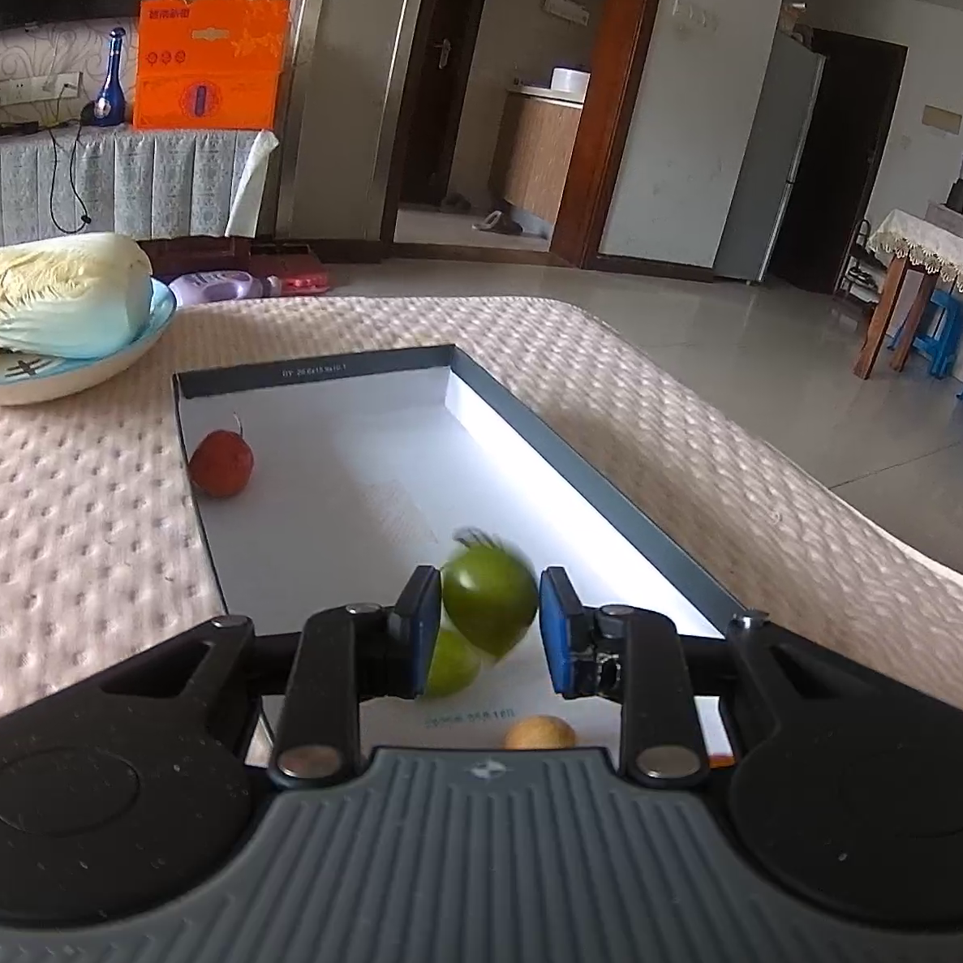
From the camera's view, the space between the green tomato at pixel 490,588 and the cabbage lies on which side of the cabbage, right or left? -> right
Moving the green tomato at pixel 490,588 only sideways to close the gap with the cabbage, does it go right or left? -> left
If you index the photo as a matrix with rows counted from the top, does the cabbage sit in a later row than the green tomato at pixel 490,588? -> no
Using screen coordinates where y increases downward, is the dy needed to move a cursor from the green tomato at pixel 490,588 to the cabbage positive or negative? -> negative
